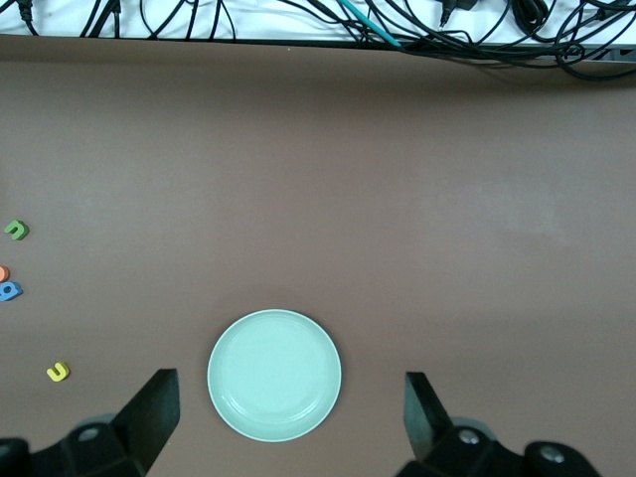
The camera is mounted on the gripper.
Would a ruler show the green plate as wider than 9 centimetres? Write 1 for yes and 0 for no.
1
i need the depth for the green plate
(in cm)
58.9 centimetres
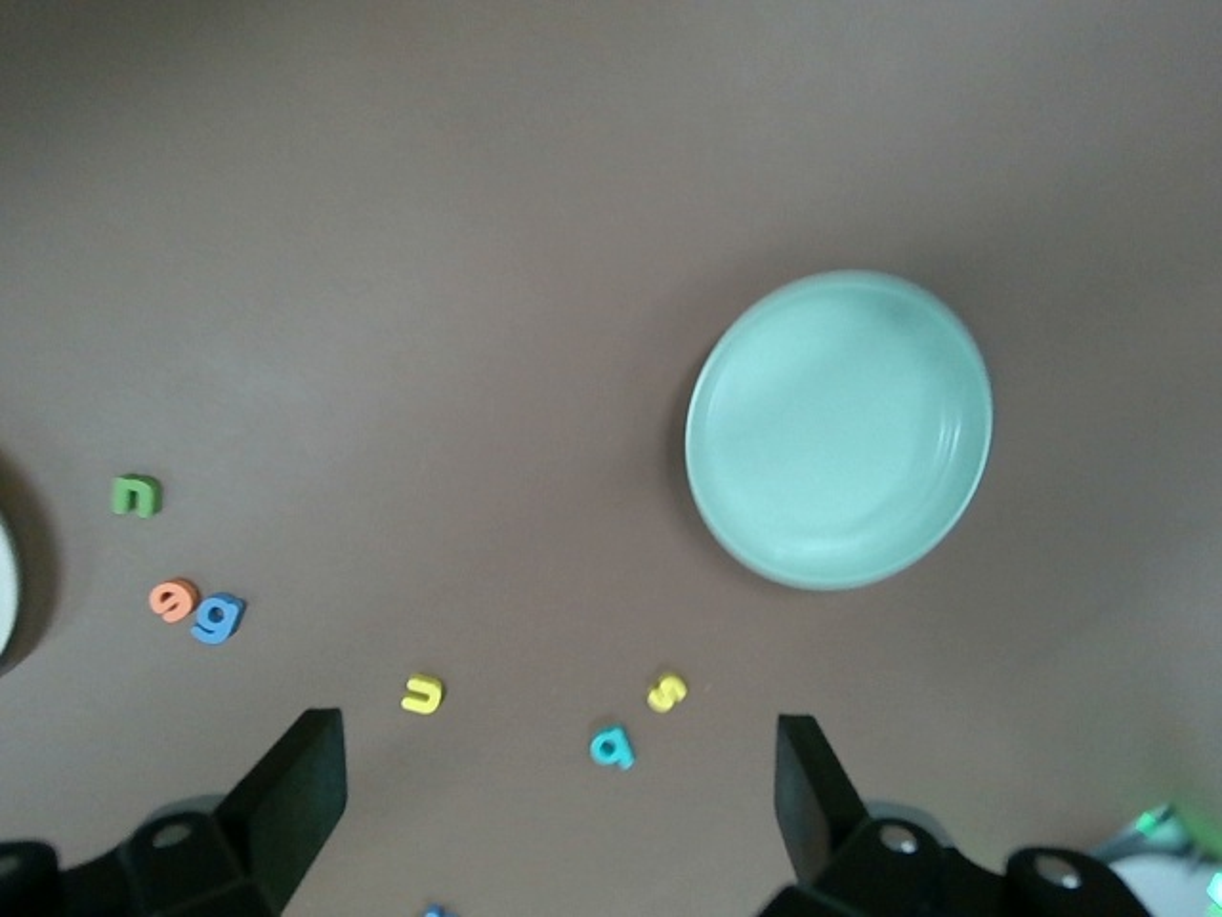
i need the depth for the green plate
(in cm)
48.2 centimetres
